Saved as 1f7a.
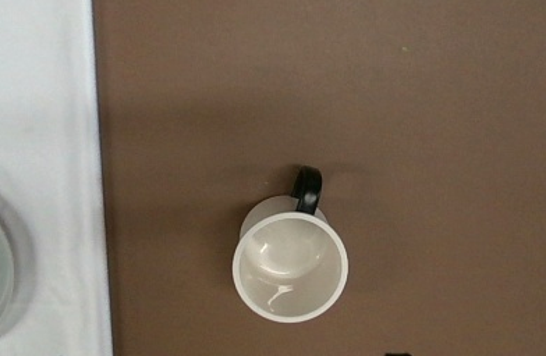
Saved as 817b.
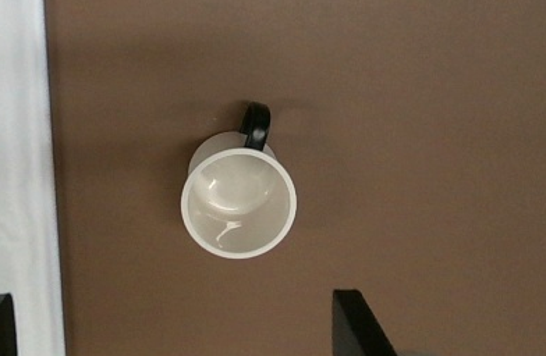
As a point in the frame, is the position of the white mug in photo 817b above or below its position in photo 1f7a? Above
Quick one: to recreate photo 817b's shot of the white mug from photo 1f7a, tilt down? Yes
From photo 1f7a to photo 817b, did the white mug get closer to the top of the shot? Yes
